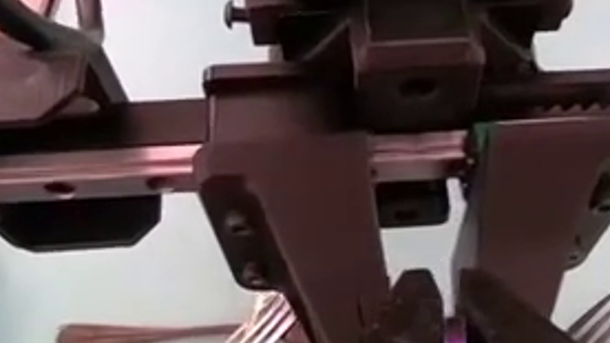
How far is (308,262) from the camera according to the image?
5.29 inches

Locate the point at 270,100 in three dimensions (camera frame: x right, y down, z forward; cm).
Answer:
(-0.6, -1.4, 14.1)

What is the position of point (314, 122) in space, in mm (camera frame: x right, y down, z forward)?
(2, -9, 139)

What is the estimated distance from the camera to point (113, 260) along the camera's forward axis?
1.499ft

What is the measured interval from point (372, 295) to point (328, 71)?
0.044 m

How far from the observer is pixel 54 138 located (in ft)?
0.461

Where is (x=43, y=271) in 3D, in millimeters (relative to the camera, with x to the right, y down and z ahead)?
(-165, 63, 469)

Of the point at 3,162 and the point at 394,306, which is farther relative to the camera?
the point at 3,162

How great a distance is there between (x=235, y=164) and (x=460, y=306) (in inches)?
2.23

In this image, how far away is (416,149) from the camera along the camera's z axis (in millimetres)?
142

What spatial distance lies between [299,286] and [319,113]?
0.109ft

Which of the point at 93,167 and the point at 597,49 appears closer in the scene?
the point at 93,167

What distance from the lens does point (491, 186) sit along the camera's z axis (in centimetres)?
13.4

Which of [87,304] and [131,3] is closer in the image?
[87,304]

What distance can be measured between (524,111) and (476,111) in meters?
0.011

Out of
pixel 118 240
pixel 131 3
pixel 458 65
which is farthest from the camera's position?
pixel 131 3

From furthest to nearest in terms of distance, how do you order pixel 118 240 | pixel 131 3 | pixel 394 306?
pixel 131 3, pixel 118 240, pixel 394 306

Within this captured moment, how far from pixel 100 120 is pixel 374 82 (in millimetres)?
53

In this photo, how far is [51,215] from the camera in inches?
6.25

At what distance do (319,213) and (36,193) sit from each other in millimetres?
57

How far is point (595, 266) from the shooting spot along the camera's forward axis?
1.213ft

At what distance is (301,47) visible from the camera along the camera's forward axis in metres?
0.142

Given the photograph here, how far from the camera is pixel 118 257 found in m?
0.457
